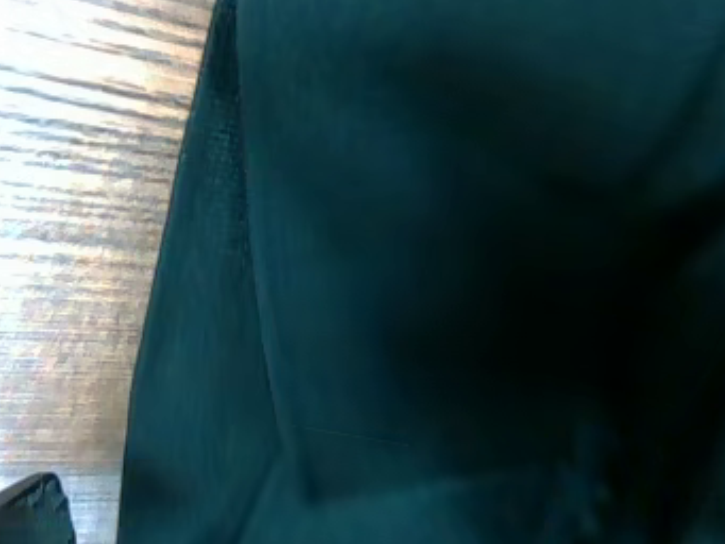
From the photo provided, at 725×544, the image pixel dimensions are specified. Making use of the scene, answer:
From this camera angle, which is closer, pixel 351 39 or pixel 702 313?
pixel 351 39

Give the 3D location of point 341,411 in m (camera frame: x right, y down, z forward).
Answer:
(-0.004, 0.026, 0.128)

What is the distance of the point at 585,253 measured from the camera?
0.13 metres

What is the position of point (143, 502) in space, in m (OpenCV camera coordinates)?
(-0.037, 0.039, 0.121)

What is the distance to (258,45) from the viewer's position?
0.360ft

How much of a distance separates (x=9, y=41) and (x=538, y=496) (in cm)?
12.5

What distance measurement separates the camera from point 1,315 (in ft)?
0.36

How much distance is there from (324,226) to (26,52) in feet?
0.17

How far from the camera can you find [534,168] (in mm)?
127

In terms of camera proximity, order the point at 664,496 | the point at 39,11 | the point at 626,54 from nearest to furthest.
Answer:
the point at 39,11 → the point at 626,54 → the point at 664,496

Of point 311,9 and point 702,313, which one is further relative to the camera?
point 702,313

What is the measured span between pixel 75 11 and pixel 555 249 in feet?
0.30

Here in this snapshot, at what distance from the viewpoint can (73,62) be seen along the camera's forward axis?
104 mm

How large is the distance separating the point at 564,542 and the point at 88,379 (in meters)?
0.10

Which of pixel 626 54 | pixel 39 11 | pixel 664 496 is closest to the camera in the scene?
pixel 39 11

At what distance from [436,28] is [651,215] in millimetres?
58

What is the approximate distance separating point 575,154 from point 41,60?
0.297 feet

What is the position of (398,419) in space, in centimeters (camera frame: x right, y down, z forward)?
(0.7, 2.8, 13.2)

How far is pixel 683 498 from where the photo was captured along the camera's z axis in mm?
146

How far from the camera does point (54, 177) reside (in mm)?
107

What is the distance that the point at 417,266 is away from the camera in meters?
0.13

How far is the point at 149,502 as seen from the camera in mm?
121

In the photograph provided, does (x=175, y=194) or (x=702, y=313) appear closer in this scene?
(x=175, y=194)
